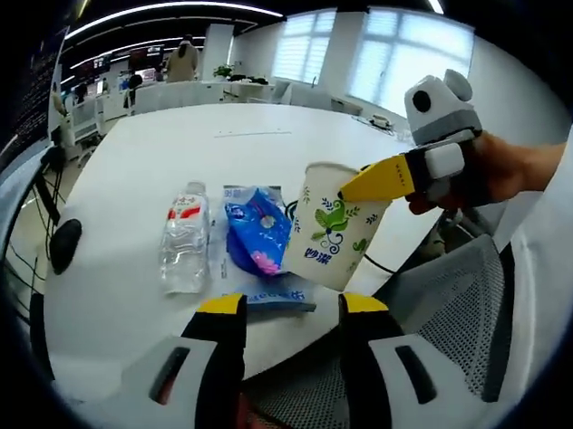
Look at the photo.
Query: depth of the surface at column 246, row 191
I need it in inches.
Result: ~11.9 inches.
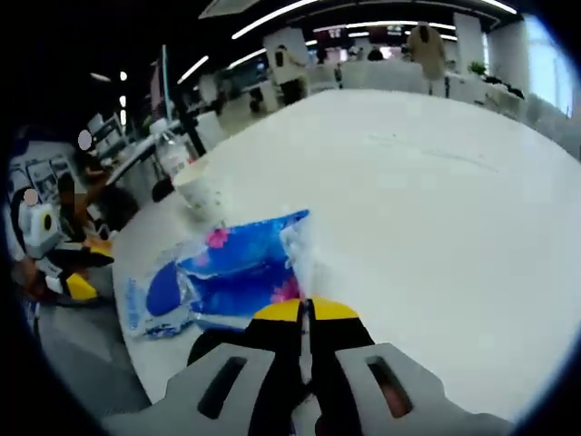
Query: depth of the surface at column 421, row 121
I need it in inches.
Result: ~15.2 inches.
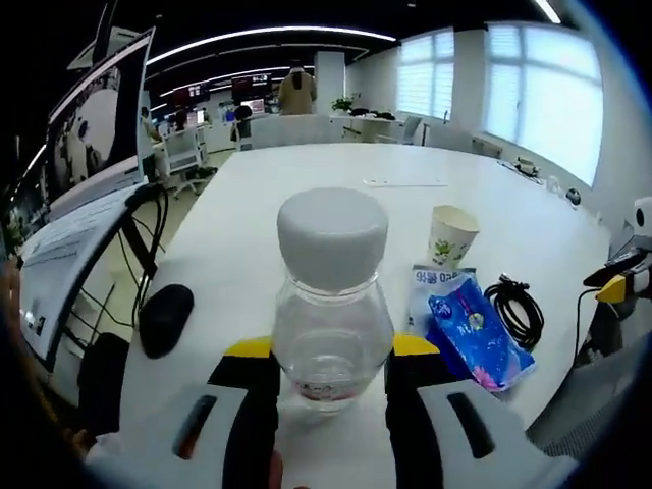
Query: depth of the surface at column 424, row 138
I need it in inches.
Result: ~101.3 inches.
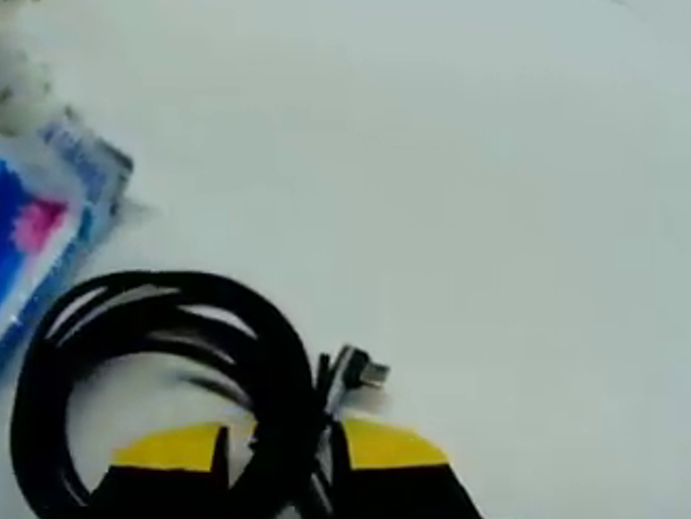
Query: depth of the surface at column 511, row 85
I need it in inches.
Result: ~8.9 inches.
